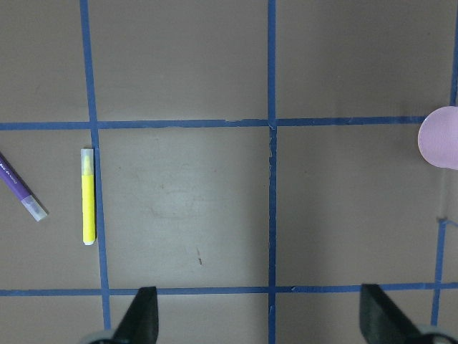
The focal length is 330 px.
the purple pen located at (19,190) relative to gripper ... left 30 centimetres; up 0 centimetres; forward 29 centimetres
